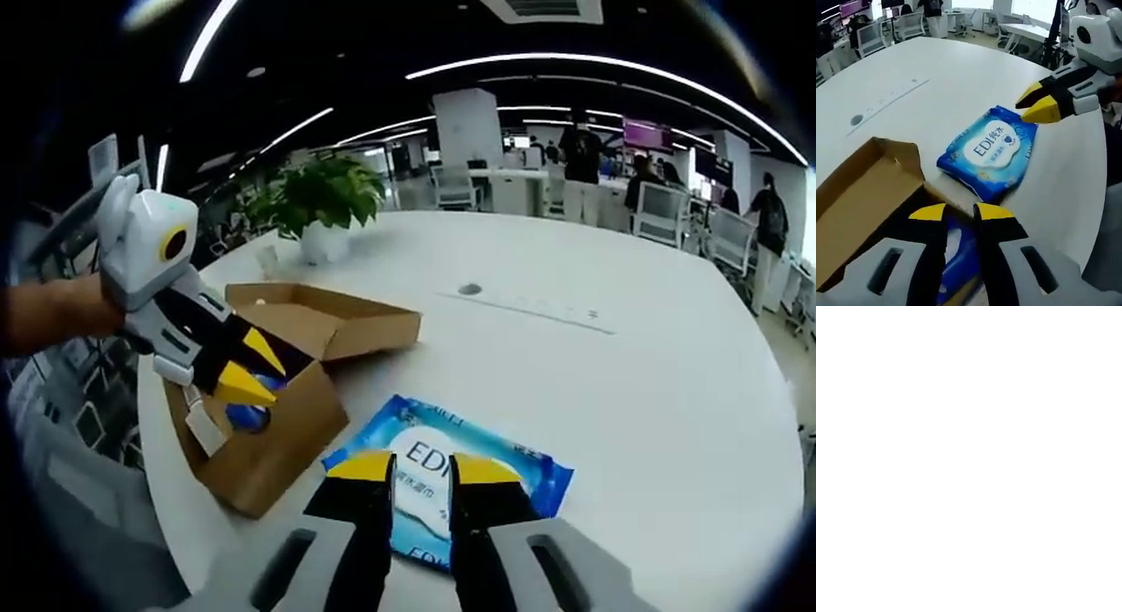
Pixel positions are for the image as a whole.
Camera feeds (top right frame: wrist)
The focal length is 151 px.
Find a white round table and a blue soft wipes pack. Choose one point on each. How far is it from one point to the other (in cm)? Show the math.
White round table: pixel (907, 76), depth ≈ 45.8 cm
Blue soft wipes pack: pixel (989, 150), depth ≈ 23.3 cm
Difference in the image plane ≈ 32.5 cm
Depth difference = 45.8 − 23.3 = 22.5 cm
Distance = √(difference in the image plane² + depth difference²) = √(32.5² + 22.5²) = 39.5 cm
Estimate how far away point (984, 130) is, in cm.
26.0
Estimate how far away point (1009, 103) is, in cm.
36.6
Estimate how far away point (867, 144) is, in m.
0.224
